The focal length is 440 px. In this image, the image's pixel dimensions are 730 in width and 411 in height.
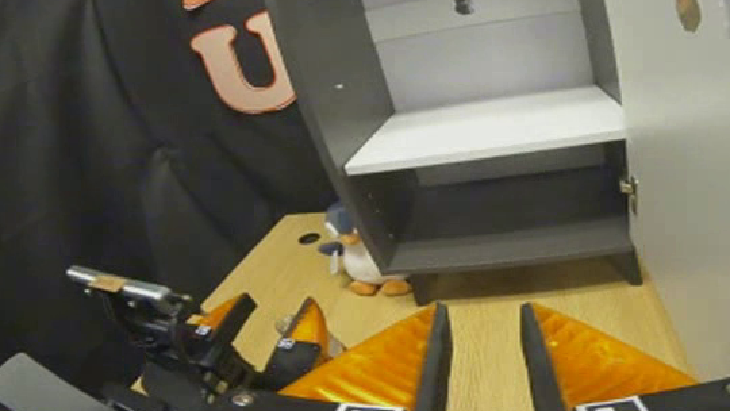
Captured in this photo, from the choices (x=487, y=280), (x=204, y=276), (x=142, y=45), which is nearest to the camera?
(x=487, y=280)

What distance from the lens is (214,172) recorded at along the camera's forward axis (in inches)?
48.07

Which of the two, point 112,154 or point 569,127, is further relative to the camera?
point 112,154

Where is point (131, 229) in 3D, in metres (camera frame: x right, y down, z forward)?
(-0.812, 0.119, 1.327)

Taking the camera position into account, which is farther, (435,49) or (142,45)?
(142,45)

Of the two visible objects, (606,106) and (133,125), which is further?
(133,125)

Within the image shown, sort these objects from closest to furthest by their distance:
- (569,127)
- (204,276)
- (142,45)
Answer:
1. (569,127)
2. (142,45)
3. (204,276)

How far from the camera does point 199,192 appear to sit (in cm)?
125.3

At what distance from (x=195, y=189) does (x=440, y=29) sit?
89.0 cm

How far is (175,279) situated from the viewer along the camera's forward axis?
1413mm

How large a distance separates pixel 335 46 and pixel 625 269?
615 mm

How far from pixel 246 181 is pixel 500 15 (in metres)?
0.865

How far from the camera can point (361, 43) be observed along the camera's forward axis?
0.748m

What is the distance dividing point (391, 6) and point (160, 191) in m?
0.944

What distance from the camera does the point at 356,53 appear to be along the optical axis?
2.360 feet

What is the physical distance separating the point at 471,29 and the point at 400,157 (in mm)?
383

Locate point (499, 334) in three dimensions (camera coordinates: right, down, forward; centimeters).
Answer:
(18.8, 22.4, 59.4)

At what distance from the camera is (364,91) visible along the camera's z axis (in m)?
0.741

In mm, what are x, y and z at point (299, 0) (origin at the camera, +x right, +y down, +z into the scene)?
(-106, -313, 532)

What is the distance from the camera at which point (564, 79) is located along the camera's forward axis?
768mm

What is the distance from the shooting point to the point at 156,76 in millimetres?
1104

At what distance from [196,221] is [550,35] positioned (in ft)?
3.803

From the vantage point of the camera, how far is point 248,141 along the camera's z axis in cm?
117.8
